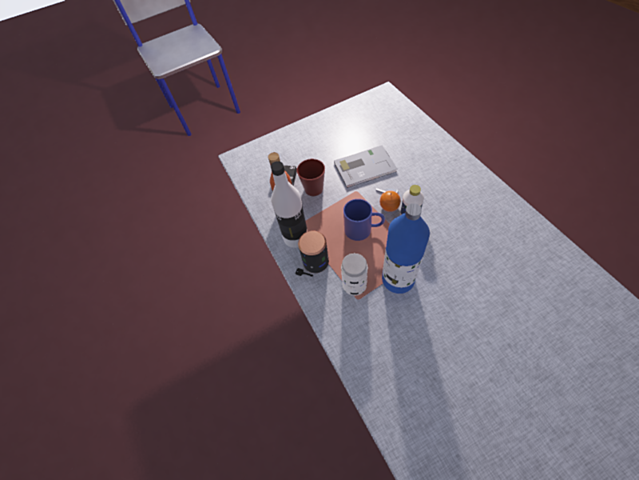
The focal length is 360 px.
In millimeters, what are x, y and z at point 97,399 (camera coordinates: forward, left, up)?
(1578, 987, -707)

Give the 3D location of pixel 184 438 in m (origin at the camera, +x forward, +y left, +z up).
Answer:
(1.465, 0.554, -0.814)

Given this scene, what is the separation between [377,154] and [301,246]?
48.0cm

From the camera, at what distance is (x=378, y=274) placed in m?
0.97

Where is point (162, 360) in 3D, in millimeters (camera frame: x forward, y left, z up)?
(1645, 726, -556)

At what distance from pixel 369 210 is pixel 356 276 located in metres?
0.23

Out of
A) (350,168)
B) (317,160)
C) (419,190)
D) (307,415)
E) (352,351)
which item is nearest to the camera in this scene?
(352,351)

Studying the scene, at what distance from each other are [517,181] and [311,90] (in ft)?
4.99

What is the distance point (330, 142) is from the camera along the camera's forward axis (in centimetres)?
127.0

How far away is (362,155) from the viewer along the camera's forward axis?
1202 mm

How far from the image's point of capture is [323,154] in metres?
1.24

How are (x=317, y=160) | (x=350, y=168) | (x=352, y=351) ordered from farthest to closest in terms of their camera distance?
(x=350, y=168) → (x=317, y=160) → (x=352, y=351)

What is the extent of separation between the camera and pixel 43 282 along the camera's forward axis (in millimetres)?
1932

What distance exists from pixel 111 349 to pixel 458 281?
5.270 feet

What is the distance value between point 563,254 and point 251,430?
4.249ft

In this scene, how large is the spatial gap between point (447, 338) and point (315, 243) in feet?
1.32

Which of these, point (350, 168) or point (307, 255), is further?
point (350, 168)

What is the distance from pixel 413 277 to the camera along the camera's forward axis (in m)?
0.87

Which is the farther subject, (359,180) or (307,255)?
(359,180)

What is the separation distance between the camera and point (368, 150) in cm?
121.3

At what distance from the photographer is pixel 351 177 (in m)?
1.16

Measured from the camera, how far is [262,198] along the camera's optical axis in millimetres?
1160

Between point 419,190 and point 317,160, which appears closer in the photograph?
point 419,190
